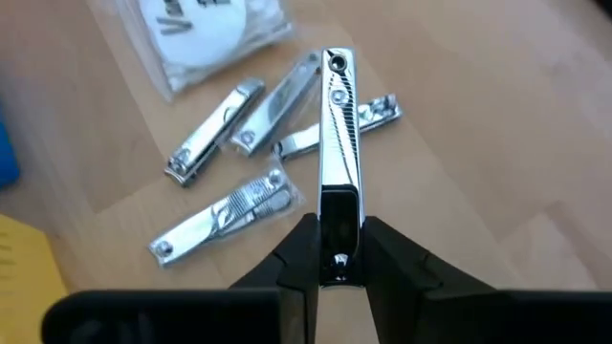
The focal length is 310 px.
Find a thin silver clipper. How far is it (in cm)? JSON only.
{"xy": [192, 156], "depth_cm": 17.1}
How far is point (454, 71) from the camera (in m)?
0.20
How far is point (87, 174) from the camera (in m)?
0.18
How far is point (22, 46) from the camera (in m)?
0.20
